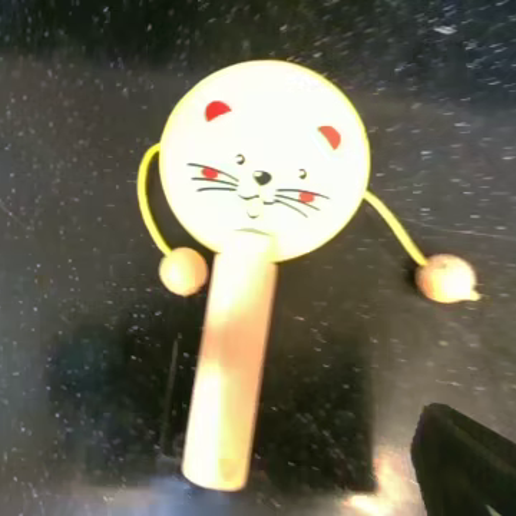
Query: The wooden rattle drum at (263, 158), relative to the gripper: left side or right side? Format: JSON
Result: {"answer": "right"}
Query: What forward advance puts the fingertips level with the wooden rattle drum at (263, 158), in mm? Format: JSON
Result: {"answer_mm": 30}
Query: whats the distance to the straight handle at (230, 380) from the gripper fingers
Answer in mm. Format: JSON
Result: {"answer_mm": 10}
